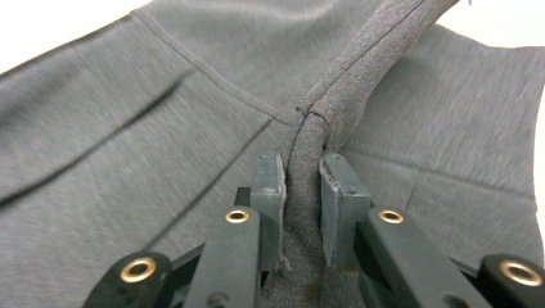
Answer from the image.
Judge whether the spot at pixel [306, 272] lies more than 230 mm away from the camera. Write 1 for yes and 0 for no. 0
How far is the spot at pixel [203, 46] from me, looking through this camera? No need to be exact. approximately 201 mm
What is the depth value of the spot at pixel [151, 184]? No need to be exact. approximately 152 mm
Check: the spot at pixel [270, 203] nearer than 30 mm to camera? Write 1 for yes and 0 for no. 0
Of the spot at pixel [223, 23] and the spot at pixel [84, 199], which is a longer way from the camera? the spot at pixel [223, 23]
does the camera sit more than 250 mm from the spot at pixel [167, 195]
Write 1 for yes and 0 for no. 0
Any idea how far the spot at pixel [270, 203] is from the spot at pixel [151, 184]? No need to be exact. approximately 98 mm
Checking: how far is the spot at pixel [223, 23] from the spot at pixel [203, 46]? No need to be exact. approximately 23 mm
